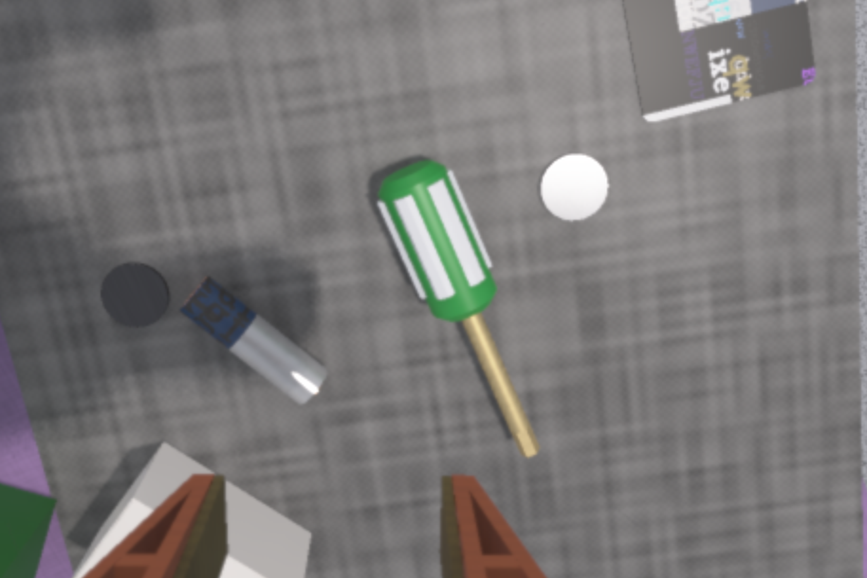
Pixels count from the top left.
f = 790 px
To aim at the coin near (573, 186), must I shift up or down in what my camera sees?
up
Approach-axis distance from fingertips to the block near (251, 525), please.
approximately 0.112 m
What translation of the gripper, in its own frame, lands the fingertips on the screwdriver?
0.027 m right, 0.012 m up and 0.104 m forward
